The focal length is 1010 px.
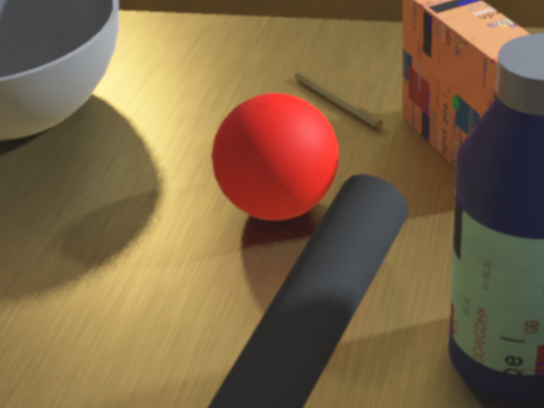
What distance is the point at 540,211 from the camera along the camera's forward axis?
33.7 cm

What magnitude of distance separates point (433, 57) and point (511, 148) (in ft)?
0.563

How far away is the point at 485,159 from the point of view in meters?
0.344

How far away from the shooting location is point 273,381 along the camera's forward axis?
26.2 cm

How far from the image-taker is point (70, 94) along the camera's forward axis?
53.5 cm

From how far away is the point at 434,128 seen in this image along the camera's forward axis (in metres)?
0.522

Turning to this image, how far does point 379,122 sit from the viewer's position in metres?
0.546

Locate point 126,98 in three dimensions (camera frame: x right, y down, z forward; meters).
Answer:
(-0.086, -0.063, 0.594)

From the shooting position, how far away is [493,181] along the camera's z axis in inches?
13.45

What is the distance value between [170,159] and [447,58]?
15.5 cm

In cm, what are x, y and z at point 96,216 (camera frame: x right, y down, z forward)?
(-8.8, 0.6, 50.5)

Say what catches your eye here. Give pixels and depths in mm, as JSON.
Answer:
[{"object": "ball", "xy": [275, 156], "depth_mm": 452}, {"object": "bottle", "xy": [524, 221], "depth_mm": 341}]

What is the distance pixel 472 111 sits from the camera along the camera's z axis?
480 mm
